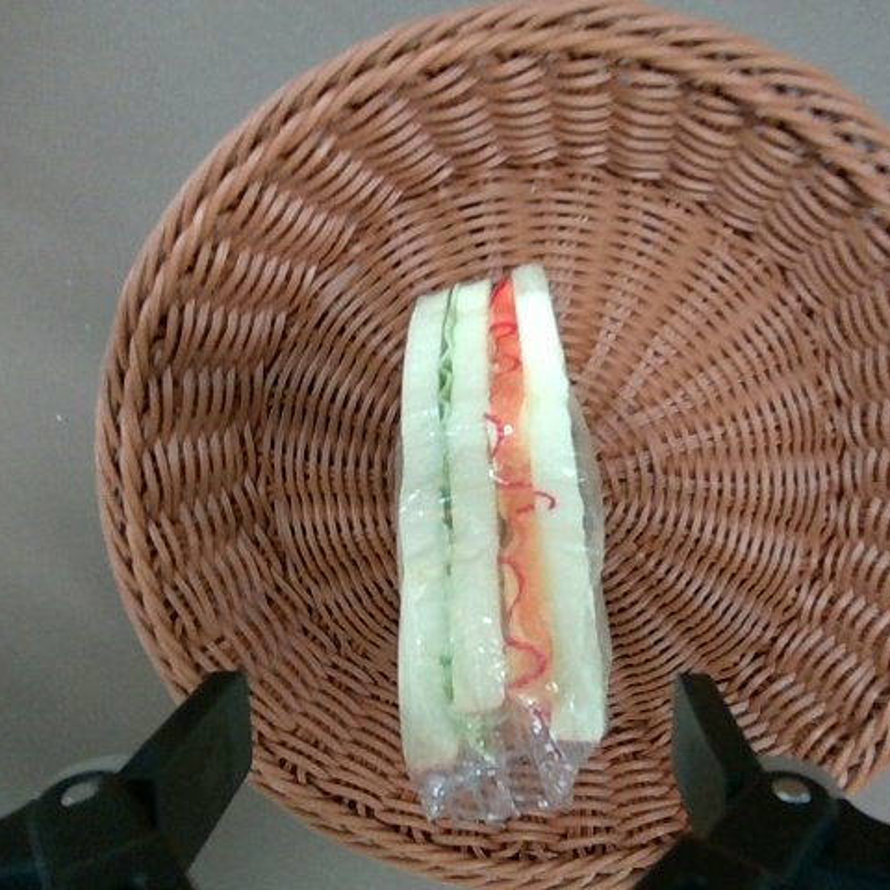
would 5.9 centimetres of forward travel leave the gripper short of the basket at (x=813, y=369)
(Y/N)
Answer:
Y
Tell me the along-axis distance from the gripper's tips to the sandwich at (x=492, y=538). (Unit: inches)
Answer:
around 1.1 inches
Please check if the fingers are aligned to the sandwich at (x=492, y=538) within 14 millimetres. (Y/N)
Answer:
N
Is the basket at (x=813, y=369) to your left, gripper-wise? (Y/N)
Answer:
N
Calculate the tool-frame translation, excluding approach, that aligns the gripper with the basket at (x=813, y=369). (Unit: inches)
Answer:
right by 4.7 inches and up by 2.6 inches
